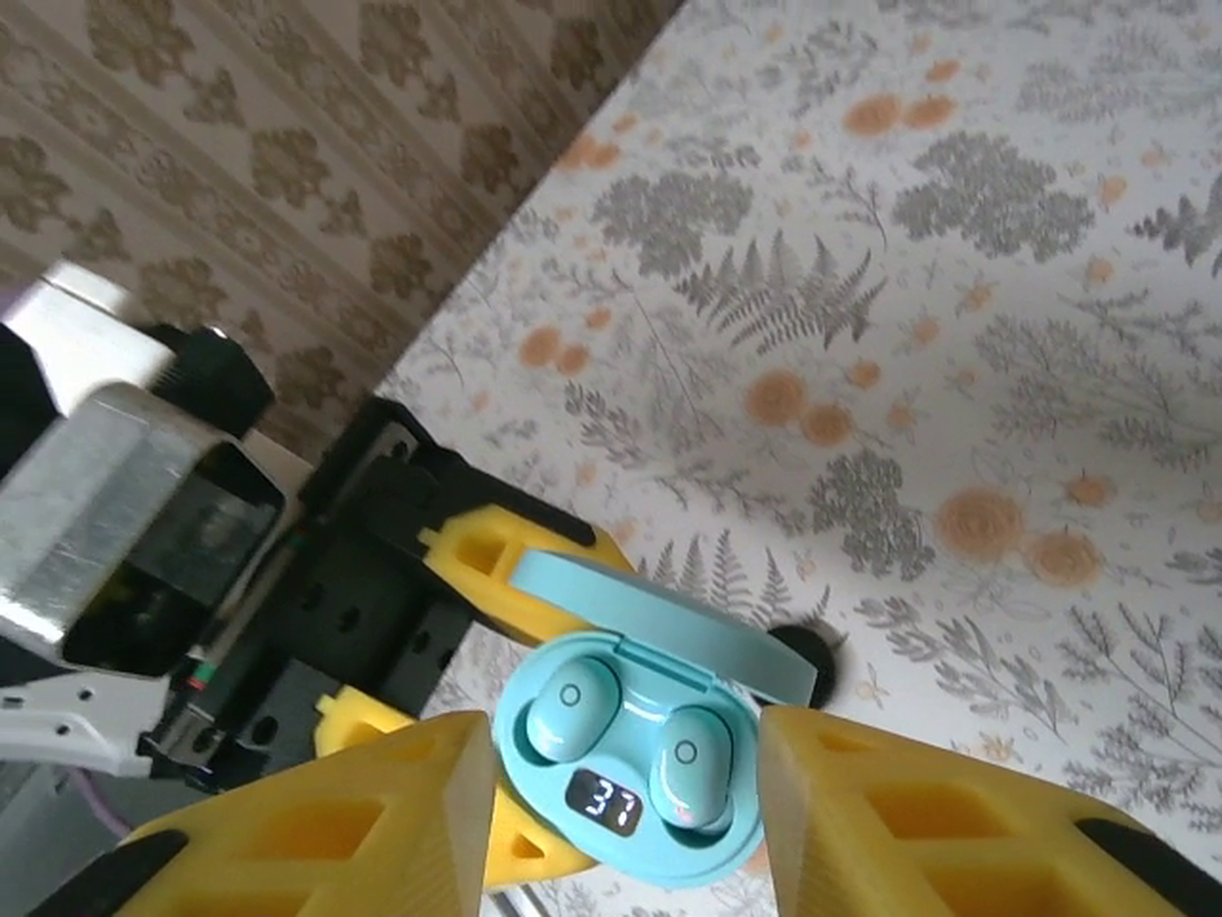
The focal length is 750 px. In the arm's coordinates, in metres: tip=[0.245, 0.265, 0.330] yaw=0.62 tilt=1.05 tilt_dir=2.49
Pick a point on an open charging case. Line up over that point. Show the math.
Open charging case: pixel (625, 793)
Spot straight below the gripper: (950, 850)
Gap right in the image ~ -0.027 m
Gap up in the image ~ 0.001 m
Image right, in the arm's axes = (cos(yaw), sin(yaw)) = (cos(0.62), sin(0.62)) = (0.814, 0.581)
Image up, in the arm's axes = (-sin(yaw), cos(yaw)) = (-0.581, 0.814)
Move = gap right * image right + gap up * image up = -0.027 * (0.814, 0.581) + 0.001 * (-0.581, 0.814) = (-0.023, -0.015) m
New position = tip + move = (0.245, 0.265) + (-0.023, -0.015) = (0.222, 0.250) m
Length of the move = sqrt((-0.023)**2 + (-0.015)**2) = 0.027 m
Lined up to begin with (within 0.02 m)? 0.027 >= 0.02, so no
